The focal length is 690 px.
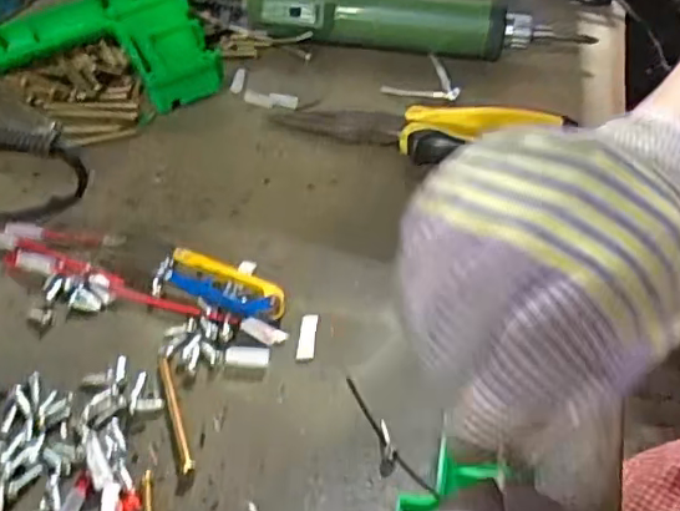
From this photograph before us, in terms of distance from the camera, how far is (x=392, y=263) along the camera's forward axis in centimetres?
35.4

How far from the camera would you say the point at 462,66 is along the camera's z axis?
1.638 feet

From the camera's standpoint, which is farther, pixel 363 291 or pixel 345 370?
pixel 363 291

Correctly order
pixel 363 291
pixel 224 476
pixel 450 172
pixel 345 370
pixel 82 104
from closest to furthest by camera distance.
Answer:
1. pixel 450 172
2. pixel 224 476
3. pixel 345 370
4. pixel 363 291
5. pixel 82 104

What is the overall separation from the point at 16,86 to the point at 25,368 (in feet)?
0.733

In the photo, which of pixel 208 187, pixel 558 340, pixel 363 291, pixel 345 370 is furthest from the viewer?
pixel 208 187

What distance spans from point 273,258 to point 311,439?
4.10 inches

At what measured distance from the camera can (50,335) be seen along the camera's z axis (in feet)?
1.066

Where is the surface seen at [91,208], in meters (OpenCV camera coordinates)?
(-0.134, -0.026, 0.383)

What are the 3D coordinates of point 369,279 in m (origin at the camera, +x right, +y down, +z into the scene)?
(0.015, 0.012, 0.347)

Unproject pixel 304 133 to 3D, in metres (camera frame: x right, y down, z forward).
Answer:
(-0.022, -0.076, 0.432)

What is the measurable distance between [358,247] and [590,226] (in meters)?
0.197

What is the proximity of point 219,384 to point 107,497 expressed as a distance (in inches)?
2.40

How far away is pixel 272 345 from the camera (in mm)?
320

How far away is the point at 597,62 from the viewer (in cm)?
49.3

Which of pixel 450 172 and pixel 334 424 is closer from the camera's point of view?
pixel 450 172

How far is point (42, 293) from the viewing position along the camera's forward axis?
0.342m

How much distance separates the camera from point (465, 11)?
1.567 feet

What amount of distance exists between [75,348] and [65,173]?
0.423 feet

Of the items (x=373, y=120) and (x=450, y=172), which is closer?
(x=450, y=172)

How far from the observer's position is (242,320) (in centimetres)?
32.8

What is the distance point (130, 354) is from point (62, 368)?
0.091 feet

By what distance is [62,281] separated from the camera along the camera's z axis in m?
0.343
